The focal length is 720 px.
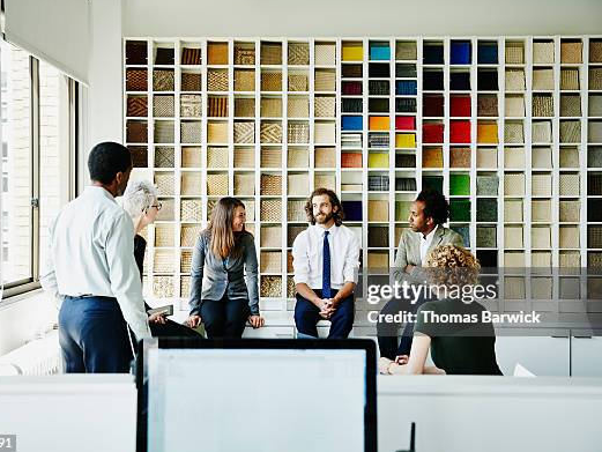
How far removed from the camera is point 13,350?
4.65 m

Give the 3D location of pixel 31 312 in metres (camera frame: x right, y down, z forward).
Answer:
(-1.88, 0.60, 5.03)

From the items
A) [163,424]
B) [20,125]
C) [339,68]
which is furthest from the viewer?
[339,68]

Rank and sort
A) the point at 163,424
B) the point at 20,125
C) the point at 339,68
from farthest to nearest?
the point at 339,68, the point at 20,125, the point at 163,424

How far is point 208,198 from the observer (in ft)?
20.8

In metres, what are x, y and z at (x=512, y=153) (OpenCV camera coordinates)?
(1.85, -0.64, 6.36)

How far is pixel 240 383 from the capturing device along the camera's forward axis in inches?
47.7

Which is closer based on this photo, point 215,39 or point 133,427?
point 133,427

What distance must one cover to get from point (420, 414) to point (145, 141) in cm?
530

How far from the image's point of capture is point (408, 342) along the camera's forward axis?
441 centimetres

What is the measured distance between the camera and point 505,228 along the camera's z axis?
639cm

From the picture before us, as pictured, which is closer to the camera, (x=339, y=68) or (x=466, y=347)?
(x=466, y=347)

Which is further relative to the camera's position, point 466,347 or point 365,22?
point 365,22

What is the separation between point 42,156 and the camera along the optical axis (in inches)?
221

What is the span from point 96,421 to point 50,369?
349 cm

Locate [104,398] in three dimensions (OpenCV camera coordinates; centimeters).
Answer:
(-37, 33, 137)

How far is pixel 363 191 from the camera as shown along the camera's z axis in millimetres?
6297

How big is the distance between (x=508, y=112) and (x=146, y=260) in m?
3.42

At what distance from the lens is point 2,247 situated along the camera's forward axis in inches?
180

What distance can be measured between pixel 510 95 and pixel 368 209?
63.8 inches

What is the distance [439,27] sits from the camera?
667cm

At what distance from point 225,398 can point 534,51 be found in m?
5.80

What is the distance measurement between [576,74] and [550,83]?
23 cm
